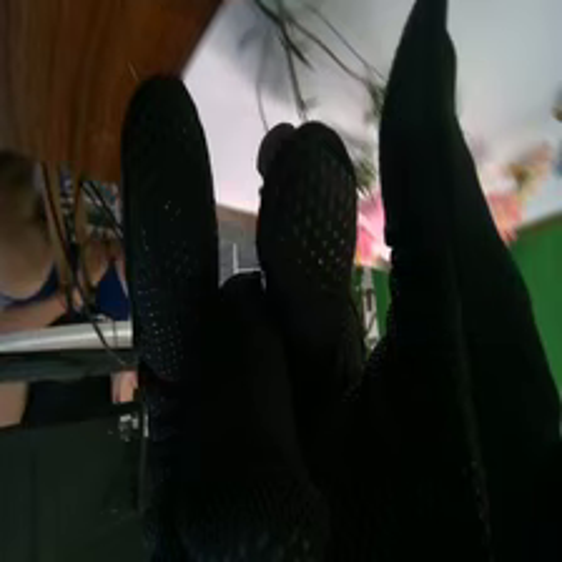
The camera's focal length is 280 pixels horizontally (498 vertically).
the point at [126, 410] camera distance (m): 0.70
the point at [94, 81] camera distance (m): 0.14
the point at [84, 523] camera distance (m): 0.61
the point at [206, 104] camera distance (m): 0.15
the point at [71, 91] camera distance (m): 0.14
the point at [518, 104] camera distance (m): 0.18
